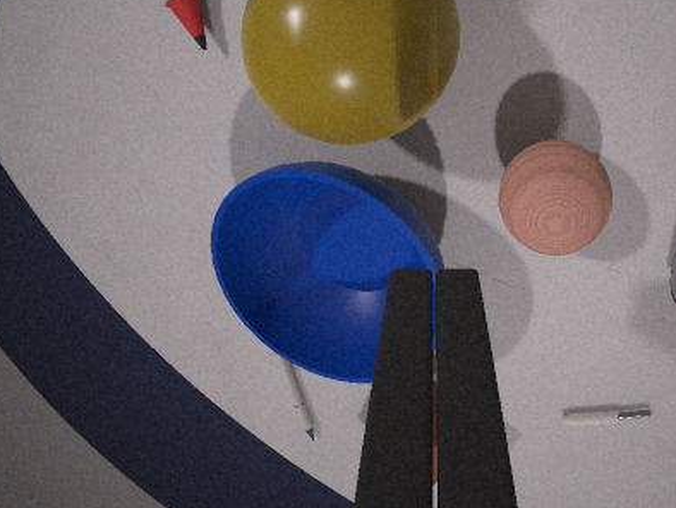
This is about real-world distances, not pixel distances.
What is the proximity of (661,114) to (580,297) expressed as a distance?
0.087 meters

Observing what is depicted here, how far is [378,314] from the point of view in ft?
0.696

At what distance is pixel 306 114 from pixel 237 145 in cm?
10.2

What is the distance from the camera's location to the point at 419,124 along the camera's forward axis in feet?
0.551

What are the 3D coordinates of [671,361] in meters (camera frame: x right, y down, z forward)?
(0.157, 0.059, 0.177)

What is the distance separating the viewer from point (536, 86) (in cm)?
14.2

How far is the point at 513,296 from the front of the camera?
0.630 feet

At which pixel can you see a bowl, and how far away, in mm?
(318, 261), 220 mm

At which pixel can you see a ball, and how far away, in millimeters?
(555,198), 124 millimeters

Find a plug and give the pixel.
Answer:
[601, 417]

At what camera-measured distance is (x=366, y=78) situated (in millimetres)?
104

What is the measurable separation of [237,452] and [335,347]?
223.6 centimetres

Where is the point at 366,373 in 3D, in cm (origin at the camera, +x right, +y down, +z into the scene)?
(1.1, 5.2, 19.7)

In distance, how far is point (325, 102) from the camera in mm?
110

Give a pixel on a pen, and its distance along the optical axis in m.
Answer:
(294, 393), 0.285 m

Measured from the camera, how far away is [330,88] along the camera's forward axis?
107 millimetres

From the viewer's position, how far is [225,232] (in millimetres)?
189
